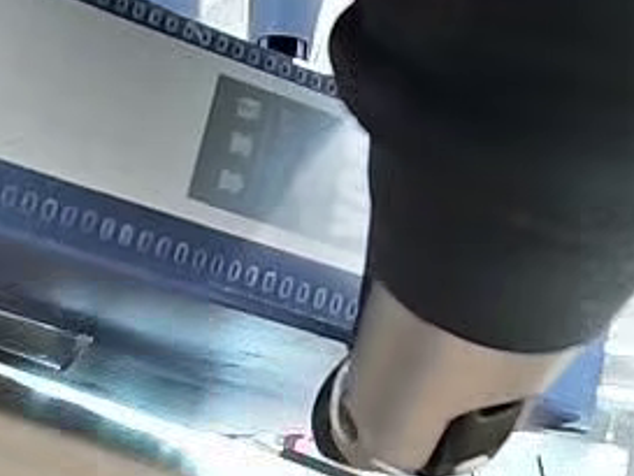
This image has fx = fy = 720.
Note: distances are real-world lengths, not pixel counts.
the point at (344, 293) distance from the point at (386, 377): 2.2 centimeters
nearer to lens (the point at (386, 377) / the point at (258, 456)): The point at (386, 377)
dist the point at (289, 247) to the point at (393, 73): 5.3 centimeters
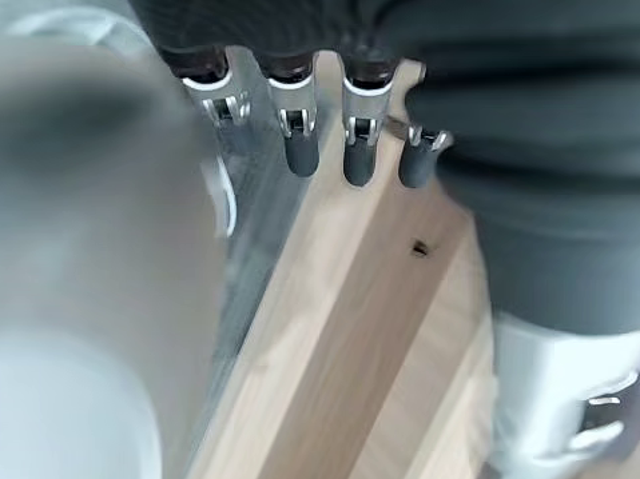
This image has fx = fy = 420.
the point at (585, 18) distance from the point at (151, 355): 13.0 centimeters
nearer to lens (the point at (585, 18) / the point at (464, 150)): The point at (585, 18)
dist the point at (155, 86) to the point at (511, 115): 12.4 centimeters
